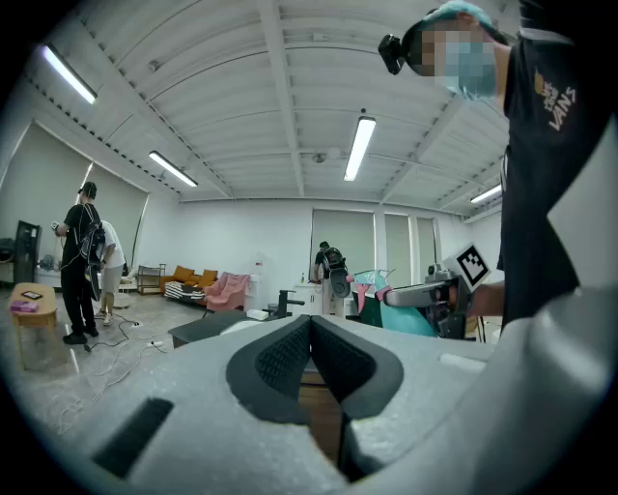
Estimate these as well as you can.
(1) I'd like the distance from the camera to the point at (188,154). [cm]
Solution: 192.8 cm
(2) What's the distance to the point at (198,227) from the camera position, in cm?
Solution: 360.5 cm
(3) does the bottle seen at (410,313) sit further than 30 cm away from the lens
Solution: no
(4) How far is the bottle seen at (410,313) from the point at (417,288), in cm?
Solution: 4.0 cm
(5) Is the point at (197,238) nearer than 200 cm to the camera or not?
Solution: no
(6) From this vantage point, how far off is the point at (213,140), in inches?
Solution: 71.7 in
